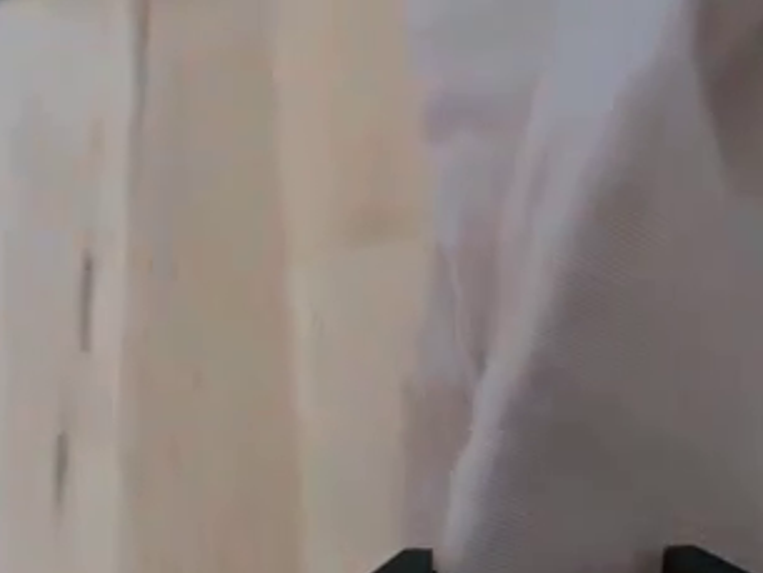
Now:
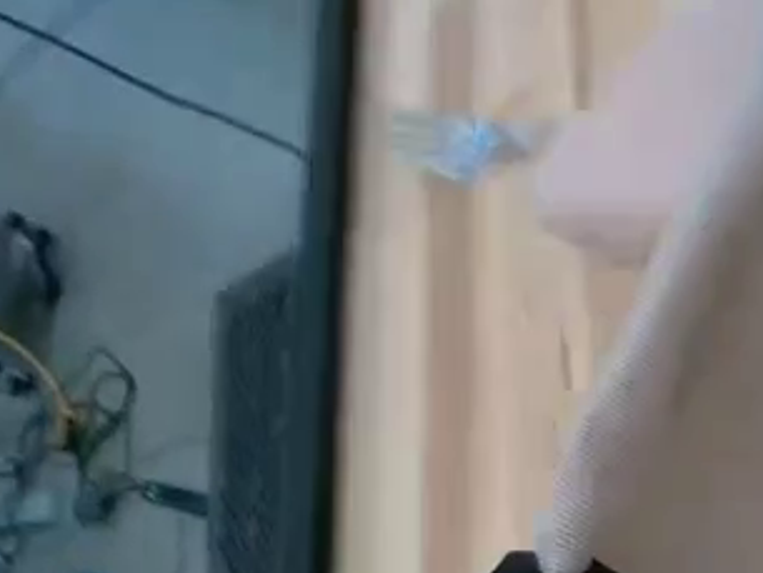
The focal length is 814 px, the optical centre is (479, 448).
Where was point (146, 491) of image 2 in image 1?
out of view
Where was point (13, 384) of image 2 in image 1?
out of view
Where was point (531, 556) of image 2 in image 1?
on the gripper
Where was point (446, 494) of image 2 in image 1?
out of view
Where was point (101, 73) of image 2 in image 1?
out of view
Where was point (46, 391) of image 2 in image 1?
out of view
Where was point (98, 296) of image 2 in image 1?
out of view
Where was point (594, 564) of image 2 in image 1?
on the gripper
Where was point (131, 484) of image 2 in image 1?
out of view
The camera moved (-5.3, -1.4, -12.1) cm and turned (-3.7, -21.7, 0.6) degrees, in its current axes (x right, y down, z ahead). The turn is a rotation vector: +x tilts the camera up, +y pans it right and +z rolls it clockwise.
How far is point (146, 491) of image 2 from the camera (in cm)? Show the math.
Match in image 1: out of view, so can't triangulate
Estimated depth: about 194.5 cm
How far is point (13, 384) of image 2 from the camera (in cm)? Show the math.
Match in image 1: out of view, so can't triangulate
Estimated depth: about 248.9 cm
